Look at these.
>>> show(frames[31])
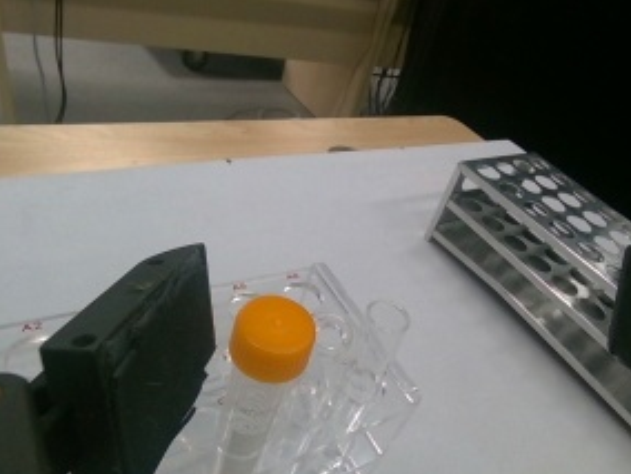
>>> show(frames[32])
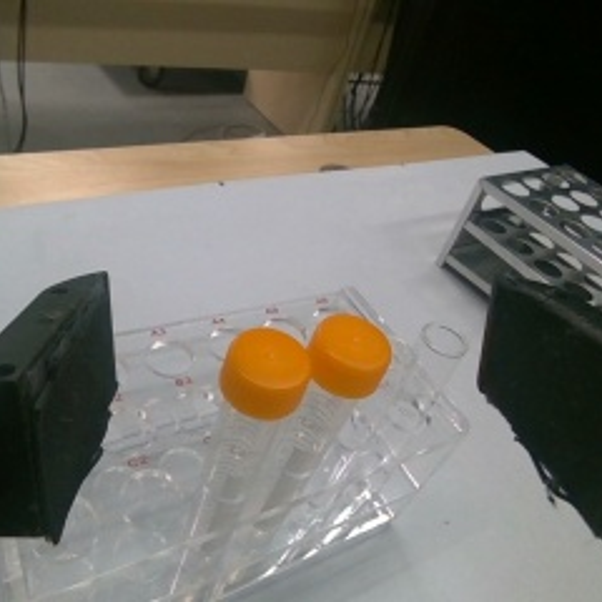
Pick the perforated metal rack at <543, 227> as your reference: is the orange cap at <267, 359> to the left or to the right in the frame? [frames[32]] left
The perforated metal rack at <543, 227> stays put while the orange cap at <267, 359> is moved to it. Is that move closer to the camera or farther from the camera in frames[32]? farther
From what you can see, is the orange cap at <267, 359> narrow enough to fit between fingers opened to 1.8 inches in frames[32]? Yes
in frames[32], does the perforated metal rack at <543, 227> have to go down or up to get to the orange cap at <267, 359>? down
